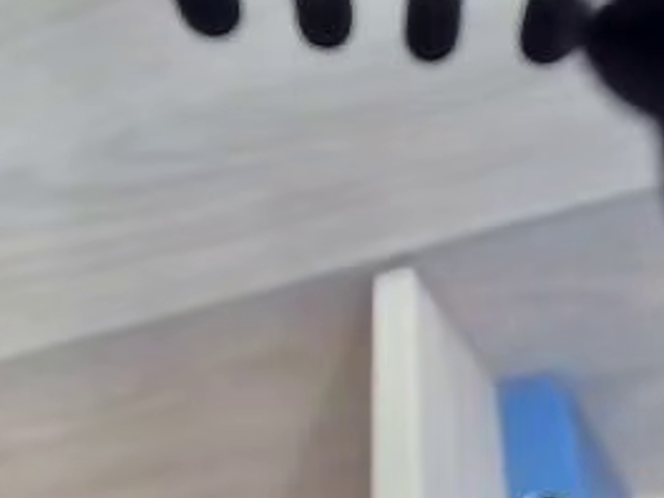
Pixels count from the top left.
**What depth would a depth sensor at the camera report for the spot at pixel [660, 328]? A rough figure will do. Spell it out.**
thirty-three centimetres

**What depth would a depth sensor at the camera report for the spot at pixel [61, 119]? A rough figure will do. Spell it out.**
twenty-six centimetres

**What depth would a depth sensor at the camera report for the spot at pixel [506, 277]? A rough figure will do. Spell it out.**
thirty centimetres

